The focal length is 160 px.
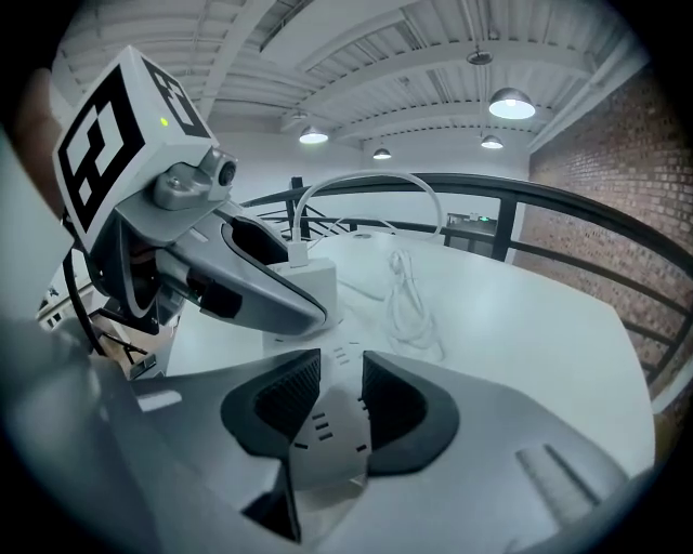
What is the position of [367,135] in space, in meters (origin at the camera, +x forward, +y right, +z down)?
(4.344, 0.693, -4.366)

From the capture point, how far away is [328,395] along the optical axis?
0.10m

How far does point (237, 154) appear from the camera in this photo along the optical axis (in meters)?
2.60

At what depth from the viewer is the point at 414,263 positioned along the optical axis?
1.055 feet

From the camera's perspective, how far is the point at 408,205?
480.2 centimetres

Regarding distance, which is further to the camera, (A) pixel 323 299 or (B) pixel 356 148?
(B) pixel 356 148

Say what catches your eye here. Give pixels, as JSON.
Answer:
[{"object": "coiled cable", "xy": [409, 299]}, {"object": "white power strip", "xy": [325, 429]}]

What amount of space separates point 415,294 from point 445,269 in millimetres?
143

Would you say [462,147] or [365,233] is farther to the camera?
[462,147]

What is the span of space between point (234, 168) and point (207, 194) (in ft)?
0.08

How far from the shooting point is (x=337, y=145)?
13.710 feet

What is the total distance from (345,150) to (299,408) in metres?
5.81

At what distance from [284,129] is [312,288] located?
179.81 inches

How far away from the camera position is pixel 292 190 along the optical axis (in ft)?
3.85

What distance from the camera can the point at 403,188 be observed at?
0.68m

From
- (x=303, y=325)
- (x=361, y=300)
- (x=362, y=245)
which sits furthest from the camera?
(x=362, y=245)

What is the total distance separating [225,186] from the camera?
8.5 centimetres

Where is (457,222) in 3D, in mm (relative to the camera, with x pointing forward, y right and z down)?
(4538, 3583, -1569)
